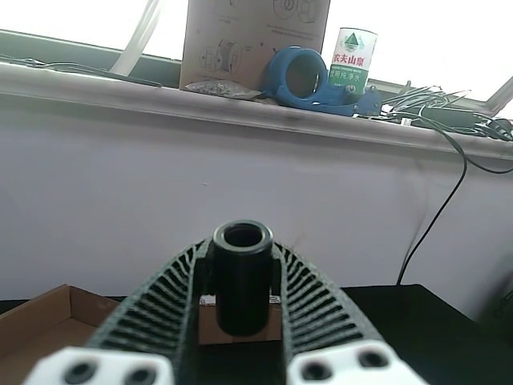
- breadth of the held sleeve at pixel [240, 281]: 0.8 inches.
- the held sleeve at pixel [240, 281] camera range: 4.9 inches.
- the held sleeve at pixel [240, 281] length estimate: 1.7 inches.
